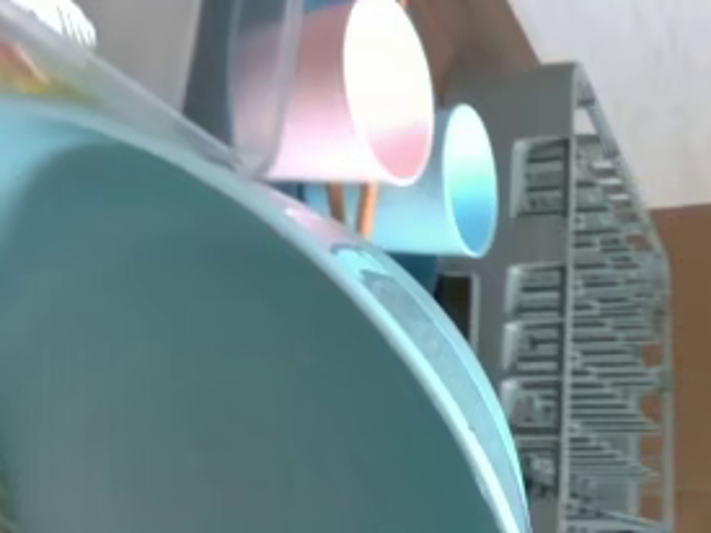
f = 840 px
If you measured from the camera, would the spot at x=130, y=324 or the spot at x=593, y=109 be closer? The spot at x=130, y=324.
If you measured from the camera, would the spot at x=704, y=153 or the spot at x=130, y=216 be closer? The spot at x=130, y=216.
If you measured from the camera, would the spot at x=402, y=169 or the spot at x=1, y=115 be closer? The spot at x=1, y=115.
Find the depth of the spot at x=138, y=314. 132mm.
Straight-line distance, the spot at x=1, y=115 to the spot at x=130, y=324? 42mm.
